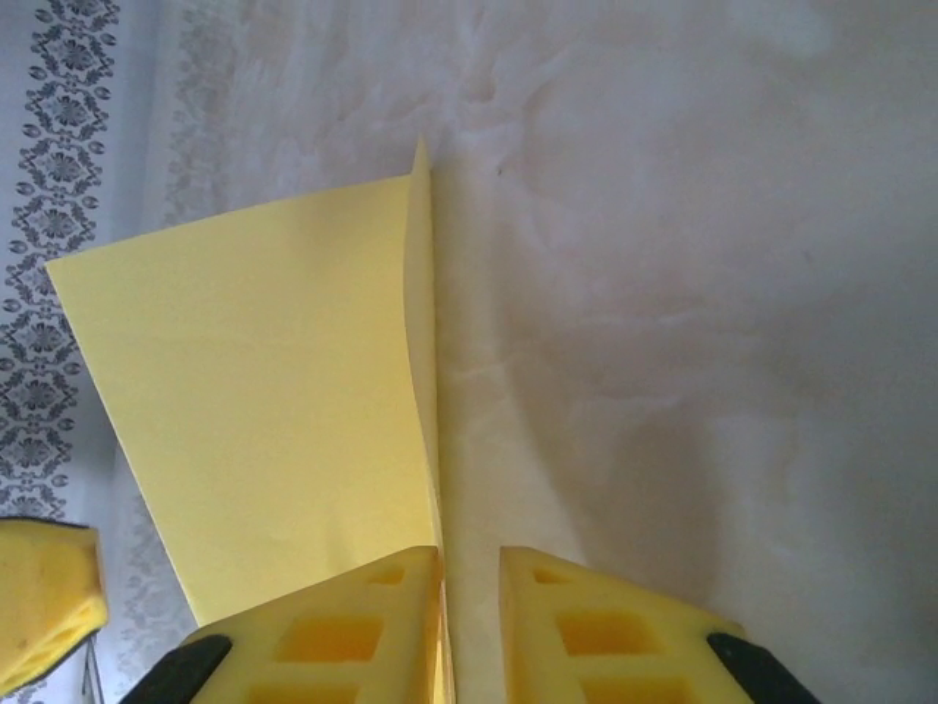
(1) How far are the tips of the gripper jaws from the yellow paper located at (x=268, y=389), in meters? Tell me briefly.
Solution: Looks like 0.085 m.
